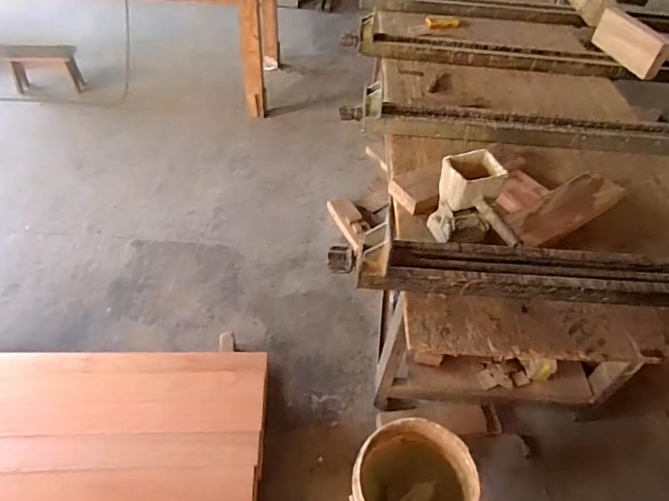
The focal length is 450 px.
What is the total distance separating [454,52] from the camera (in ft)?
4.997

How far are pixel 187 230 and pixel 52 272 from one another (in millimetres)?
547

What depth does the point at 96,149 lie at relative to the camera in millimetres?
2316

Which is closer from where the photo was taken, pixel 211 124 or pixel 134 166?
pixel 134 166

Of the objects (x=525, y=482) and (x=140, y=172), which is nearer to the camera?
(x=525, y=482)

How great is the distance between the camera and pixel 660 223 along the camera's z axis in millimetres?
1031

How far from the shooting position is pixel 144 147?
2.338m

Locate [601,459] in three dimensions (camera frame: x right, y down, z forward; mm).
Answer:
(859, 672, 1422)

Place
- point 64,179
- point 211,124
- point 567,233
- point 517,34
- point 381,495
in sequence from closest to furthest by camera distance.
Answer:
point 567,233, point 381,495, point 517,34, point 64,179, point 211,124

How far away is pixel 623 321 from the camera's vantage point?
0.872 m

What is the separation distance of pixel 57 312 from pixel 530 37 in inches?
81.73

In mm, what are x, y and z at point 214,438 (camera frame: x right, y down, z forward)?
(-312, 489, 1175)

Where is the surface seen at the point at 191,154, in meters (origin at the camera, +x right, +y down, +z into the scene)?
(-0.729, -0.491, 2.333)

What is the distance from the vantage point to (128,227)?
6.587 feet

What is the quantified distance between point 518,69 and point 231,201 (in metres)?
1.335

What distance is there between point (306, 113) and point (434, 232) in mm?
1756

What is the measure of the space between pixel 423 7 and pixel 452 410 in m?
1.522

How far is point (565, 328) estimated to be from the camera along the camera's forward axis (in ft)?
2.797

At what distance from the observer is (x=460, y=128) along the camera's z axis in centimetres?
123.0

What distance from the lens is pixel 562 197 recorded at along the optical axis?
104.1 centimetres

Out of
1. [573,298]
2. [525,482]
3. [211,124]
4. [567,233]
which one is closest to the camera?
[573,298]

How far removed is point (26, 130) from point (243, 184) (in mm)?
1228

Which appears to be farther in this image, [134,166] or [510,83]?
[134,166]
